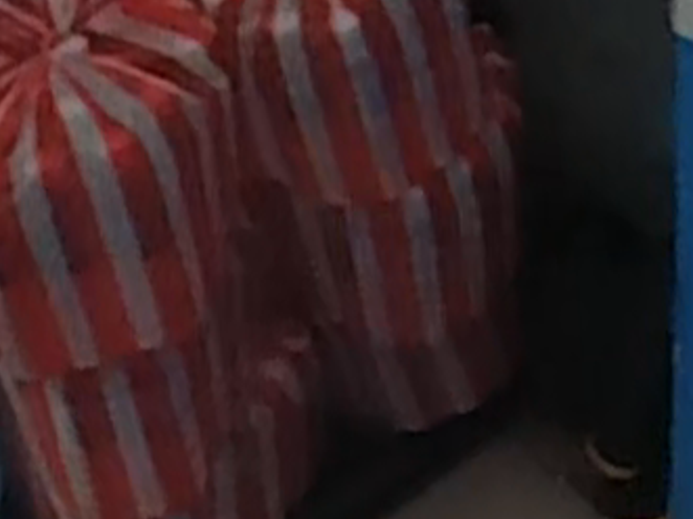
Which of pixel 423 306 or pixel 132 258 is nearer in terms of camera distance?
pixel 132 258

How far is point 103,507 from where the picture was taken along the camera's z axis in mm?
1504

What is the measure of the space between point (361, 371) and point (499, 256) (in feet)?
0.668

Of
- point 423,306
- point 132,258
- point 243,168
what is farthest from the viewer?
point 423,306

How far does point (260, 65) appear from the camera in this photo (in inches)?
55.98

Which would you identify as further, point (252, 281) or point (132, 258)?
point (252, 281)

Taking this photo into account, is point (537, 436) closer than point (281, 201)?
No

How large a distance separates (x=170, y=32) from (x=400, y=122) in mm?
236

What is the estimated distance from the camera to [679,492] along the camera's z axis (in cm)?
171.4

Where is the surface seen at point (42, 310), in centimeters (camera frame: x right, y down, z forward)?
(-26.0, 4.4, 137.0)

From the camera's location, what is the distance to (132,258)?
135.5 cm

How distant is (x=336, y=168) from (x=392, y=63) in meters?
0.135

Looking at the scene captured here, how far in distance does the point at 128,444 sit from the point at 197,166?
11.17 inches

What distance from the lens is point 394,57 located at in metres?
1.438

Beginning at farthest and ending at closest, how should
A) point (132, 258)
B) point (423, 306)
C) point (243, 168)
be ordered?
point (423, 306)
point (243, 168)
point (132, 258)

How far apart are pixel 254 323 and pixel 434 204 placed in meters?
0.233

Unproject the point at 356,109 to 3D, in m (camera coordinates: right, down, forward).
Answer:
(0.010, -0.139, 1.474)

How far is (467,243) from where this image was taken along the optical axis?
164.2 centimetres

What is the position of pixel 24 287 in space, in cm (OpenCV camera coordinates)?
(-27.2, 2.4, 135.1)

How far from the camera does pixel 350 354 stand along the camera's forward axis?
1718 mm

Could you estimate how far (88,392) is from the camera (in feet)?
4.713

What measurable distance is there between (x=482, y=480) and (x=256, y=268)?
0.388 m

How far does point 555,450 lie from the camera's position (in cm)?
178.4
